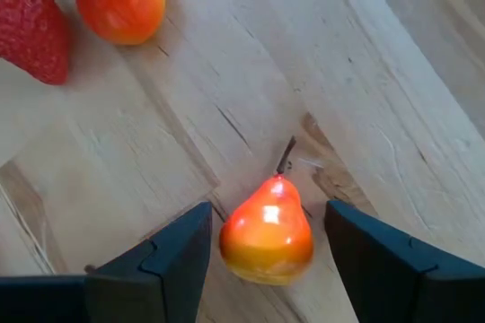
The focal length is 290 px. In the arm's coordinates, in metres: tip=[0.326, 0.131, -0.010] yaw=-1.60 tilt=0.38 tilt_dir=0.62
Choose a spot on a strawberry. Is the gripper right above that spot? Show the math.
Strawberry: pixel (20, 36)
Where the gripper would land: (273, 211)
Error right in the picture ≈ -0.088 m
Error up in the picture ≈ 0.062 m
Picture right, in the arm's axes = (cos(yaw), sin(yaw)) = (cos(-1.60), sin(-1.60)) = (-0.029, -1.000)
Picture up, in the arm's axes = (-sin(yaw), cos(yaw)) = (1.000, -0.029)
Move = error right × picture right + error up × picture up = -0.088 × (-0.029, -1.000) + 0.062 × (1.000, -0.029) = (0.065, 0.086) m
Target = tip + move = (0.326, 0.131) + (0.065, 0.086) = (0.391, 0.217) m
Length of the move = √(0.065² + 0.086²) = 0.108 m
Lined up (within 0.02 m)? 0.108 ≥ 0.02, so no
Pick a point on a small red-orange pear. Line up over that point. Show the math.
Small red-orange pear: pixel (266, 241)
Where the gripper would land: (273, 211)
Error right in the picture ≈ 0.000 m
Error up in the picture ≈ -0.007 m
Picture right, in the arm's axes = (cos(yaw), sin(yaw)) = (cos(-1.60), sin(-1.60)) = (-0.029, -1.000)
Picture up, in the arm's axes = (-sin(yaw), cos(yaw)) = (1.000, -0.029)
Move = error right × picture right + error up × picture up = 0.000 × (-0.029, -1.000) + (-0.007) × (1.000, -0.029) = (-0.007, 0.000) m
Target = tip + move = (0.326, 0.131) + (-0.007, 0.000) = (0.319, 0.131) m
Length of the move = √((-0.007)² + 0.000²) = 0.007 m
Lined up before the move (within 0.02 m)? 0.007 < 0.02, so yes
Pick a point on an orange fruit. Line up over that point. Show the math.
Orange fruit: pixel (121, 16)
Where the gripper would land: (273, 211)
Error right in the picture ≈ -0.051 m
Error up in the picture ≈ 0.069 m
Picture right, in the arm's axes = (cos(yaw), sin(yaw)) = (cos(-1.60), sin(-1.60)) = (-0.029, -1.000)
Picture up, in the arm's axes = (-sin(yaw), cos(yaw)) = (1.000, -0.029)
Move = error right × picture right + error up × picture up = -0.051 × (-0.029, -1.000) + 0.069 × (1.000, -0.029) = (0.070, 0.049) m
Target = tip + move = (0.326, 0.131) + (0.070, 0.049) = (0.396, 0.180) m
Length of the move = √(0.070² + 0.049²) = 0.085 m
Lined up before the move (within 0.02 m)? 0.085 ≥ 0.02, so no
